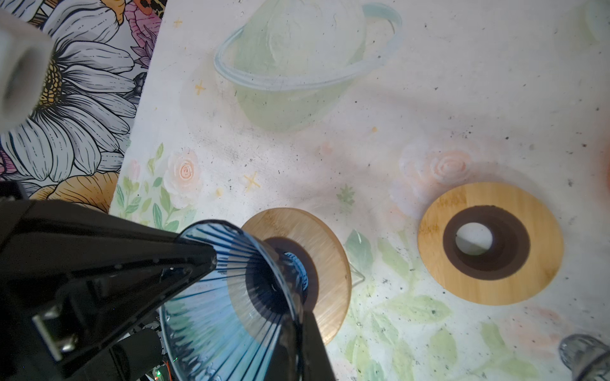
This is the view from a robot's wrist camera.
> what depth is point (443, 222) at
198 mm
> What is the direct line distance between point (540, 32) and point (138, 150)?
585 mm
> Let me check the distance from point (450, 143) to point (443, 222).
80 mm
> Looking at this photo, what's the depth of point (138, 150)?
423 mm
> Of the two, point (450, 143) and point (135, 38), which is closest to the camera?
point (450, 143)
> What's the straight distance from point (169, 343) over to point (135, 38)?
560 mm
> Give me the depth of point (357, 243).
253 mm
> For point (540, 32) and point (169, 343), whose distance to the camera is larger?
point (540, 32)
